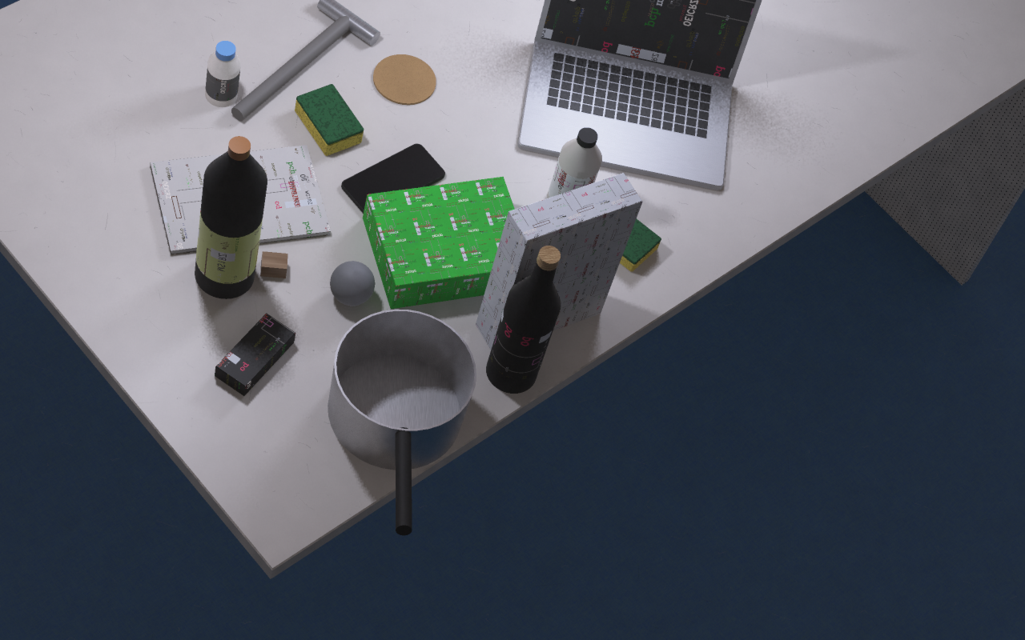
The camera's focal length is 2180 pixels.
Find the depth of the pot located at (400, 394). Say it as you would aloud. Ten feet.
Which of the bottle located at (525, 327) or the point at (544, 405) is the shorter distance from the camera? The bottle located at (525, 327).
Is the separation between the box located at (436, 239) and the camera under 30 feet? Yes.
what depth is the point at (370, 426) at
Say it as you would aloud. Ten feet.
Depth to the point at (420, 465), please. Say it as you would aloud. Ten feet.
Let me know the depth of the sponge located at (329, 119). Say it as you would aloud. Eleven feet.
How much distance separates the camera from the point at (606, 74)? Say it as you would aloud. Twelve feet.
distance camera the point at (115, 106)
Say it as you would aloud. Eleven feet.
